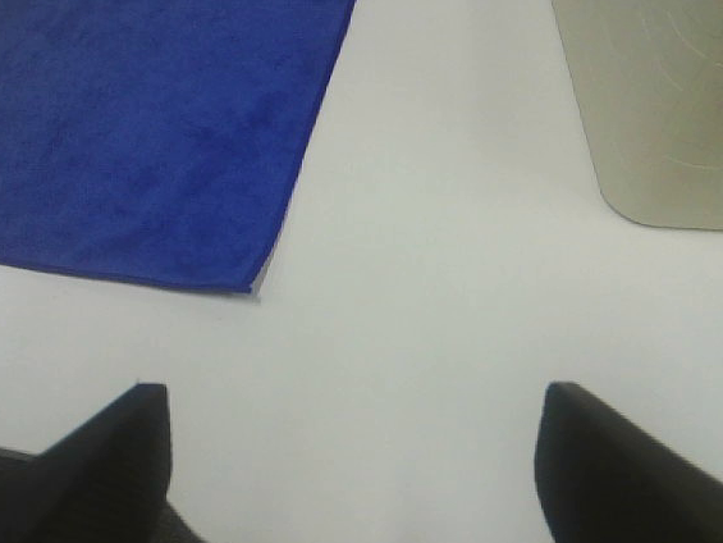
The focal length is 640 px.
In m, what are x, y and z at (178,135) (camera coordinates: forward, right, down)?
(0.430, -0.123, -0.092)

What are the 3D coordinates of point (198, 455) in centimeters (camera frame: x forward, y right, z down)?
(34.2, -8.6, 9.8)

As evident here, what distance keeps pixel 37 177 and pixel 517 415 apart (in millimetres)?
329

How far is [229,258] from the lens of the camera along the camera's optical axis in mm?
390

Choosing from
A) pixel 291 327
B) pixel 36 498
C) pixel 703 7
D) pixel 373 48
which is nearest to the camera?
pixel 36 498

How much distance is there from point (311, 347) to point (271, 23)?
0.26 m

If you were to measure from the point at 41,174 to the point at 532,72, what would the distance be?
360mm

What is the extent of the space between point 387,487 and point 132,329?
0.575ft

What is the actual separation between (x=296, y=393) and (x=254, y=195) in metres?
0.13

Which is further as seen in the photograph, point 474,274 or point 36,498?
point 474,274

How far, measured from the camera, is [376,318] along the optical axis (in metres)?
0.39

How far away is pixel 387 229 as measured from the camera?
424 millimetres

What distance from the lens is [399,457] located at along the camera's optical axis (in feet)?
1.12

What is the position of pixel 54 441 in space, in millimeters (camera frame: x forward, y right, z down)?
(343, -163, 90)

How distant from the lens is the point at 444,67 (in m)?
0.50

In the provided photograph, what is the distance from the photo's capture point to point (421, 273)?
0.41 meters

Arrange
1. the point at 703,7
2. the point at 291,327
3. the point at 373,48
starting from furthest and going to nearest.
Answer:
1. the point at 373,48
2. the point at 291,327
3. the point at 703,7

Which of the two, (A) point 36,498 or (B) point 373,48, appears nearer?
(A) point 36,498

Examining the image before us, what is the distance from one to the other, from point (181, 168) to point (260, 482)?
20.5cm

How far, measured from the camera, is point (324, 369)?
1.214ft

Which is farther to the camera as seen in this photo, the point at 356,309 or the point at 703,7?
the point at 356,309

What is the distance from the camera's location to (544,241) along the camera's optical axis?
41.4cm

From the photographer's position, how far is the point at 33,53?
1.540ft
